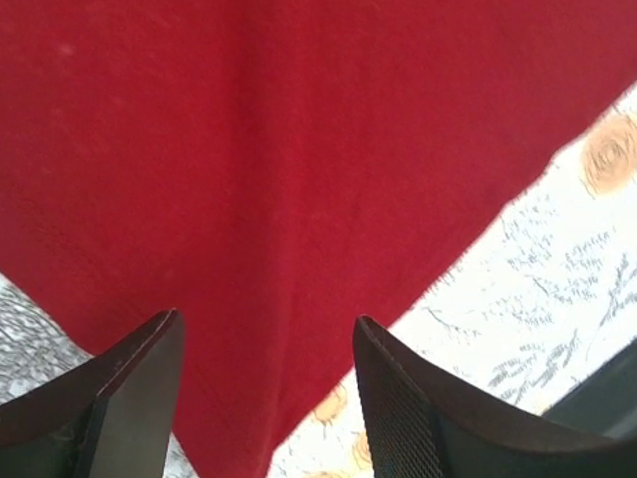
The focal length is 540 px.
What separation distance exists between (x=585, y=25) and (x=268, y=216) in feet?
0.50

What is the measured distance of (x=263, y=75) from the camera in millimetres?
183

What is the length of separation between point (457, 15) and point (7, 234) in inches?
6.93

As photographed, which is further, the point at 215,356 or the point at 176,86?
the point at 215,356

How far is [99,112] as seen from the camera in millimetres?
165

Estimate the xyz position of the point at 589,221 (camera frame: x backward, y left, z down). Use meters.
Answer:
(-0.272, -0.130, -0.008)

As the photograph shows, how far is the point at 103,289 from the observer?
181 mm

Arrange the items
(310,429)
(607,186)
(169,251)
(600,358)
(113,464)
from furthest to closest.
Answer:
(600,358) > (607,186) > (310,429) > (169,251) > (113,464)

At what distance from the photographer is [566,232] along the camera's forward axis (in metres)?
0.27

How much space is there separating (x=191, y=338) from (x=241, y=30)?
11.0cm

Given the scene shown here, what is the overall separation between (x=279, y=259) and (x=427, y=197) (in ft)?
0.22

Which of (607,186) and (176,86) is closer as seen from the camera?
(176,86)

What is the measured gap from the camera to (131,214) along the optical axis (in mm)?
178

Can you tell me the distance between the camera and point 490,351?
0.891 feet

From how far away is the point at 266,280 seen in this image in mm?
204

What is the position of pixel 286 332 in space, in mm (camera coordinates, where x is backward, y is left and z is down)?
(-215, 13, 38)

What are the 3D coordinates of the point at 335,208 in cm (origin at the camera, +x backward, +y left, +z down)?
(-20.9, -0.6, -1.1)

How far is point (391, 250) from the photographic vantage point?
226 millimetres

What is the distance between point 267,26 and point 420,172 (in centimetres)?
8.3

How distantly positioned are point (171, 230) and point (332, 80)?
3.05 inches

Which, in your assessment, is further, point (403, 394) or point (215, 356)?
point (215, 356)

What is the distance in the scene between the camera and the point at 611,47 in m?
0.24

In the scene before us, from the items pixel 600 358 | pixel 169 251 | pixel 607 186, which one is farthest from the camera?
pixel 600 358
